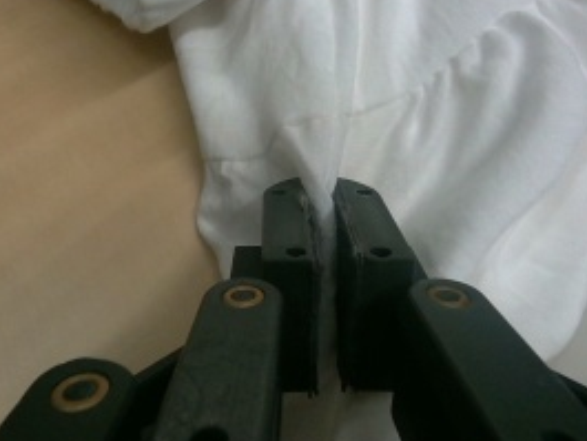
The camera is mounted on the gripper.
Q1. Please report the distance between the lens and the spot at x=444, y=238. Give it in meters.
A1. 0.114 meters.

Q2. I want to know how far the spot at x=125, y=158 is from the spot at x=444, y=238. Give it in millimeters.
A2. 84 millimeters.

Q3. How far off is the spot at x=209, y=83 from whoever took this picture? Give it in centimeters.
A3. 11.9 centimeters.

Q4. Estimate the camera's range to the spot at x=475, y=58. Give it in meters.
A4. 0.159 meters.

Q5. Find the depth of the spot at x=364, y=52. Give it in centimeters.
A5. 14.3 centimeters.

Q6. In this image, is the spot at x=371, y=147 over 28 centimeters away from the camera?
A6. Nope.

